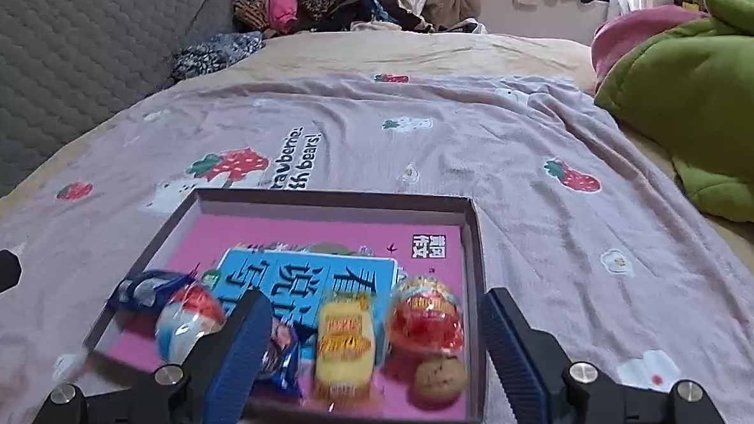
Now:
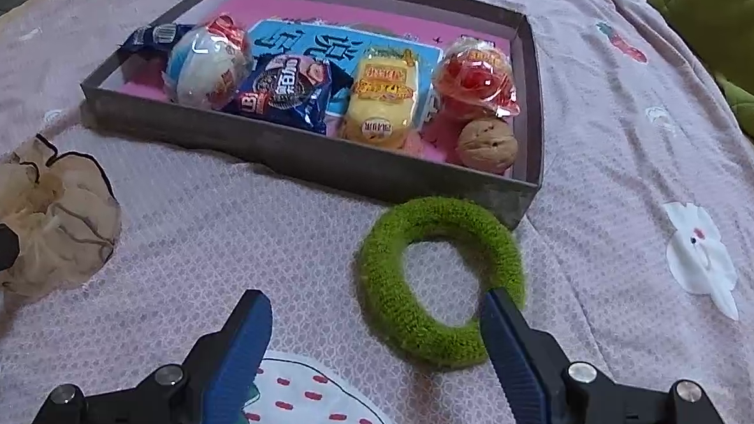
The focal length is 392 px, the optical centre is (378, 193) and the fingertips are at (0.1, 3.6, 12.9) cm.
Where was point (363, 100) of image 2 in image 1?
[327, 362]
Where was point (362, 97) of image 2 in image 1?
[326, 358]
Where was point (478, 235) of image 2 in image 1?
out of view
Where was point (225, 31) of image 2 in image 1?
[199, 307]
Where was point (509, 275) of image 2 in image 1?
out of view
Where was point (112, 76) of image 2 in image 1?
[108, 329]
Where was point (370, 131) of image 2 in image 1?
[337, 392]
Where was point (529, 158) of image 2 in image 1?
[479, 380]
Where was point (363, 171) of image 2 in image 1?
[337, 423]
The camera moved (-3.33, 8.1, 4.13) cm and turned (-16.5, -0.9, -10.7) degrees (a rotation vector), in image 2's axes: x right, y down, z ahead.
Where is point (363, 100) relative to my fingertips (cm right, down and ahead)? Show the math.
In image 1: (327, 362)
Lens distortion: too large to triangulate
Depth by eye: about 21.2 cm
Right of the camera = (x - centre x) * depth / focal length = (363 - 378) * 21.2 / 392 = -0.8 cm
Down from the camera = (y - centre y) * depth / focal length = (100 - 193) * 21.2 / 392 = -5.0 cm
Offset = (right, down, depth) - fingertips = (-0.8, -5.0, 21.2) - (0.1, 3.6, 12.9) = (-0.9, -8.6, 8.3) cm
Between the fingers? no
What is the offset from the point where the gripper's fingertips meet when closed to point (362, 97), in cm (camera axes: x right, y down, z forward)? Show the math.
In image 1: (326, 358)
Lens distortion: too large to triangulate
Depth by eye: about 21.4 cm
Right of the camera: about -0.9 cm
Down from the camera: about -5.4 cm
Offset = (right, down, depth) - fingertips = (-0.9, -5.4, 21.4) - (0.1, 3.6, 12.9) = (-1.0, -9.0, 8.5) cm
Between the fingers? no
